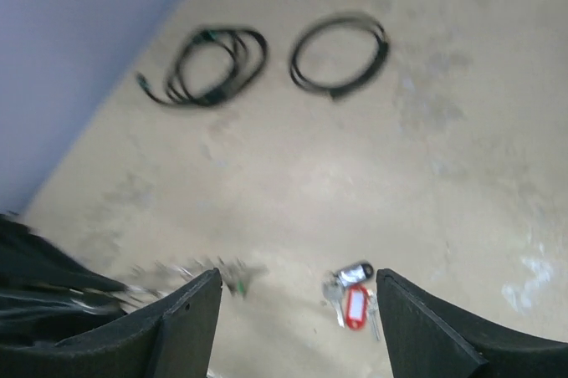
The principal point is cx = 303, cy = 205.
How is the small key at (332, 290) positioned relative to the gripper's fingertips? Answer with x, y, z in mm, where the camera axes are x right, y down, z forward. (36, 73, 278)
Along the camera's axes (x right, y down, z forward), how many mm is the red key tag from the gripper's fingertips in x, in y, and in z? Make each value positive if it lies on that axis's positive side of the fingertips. (63, 82, 263)
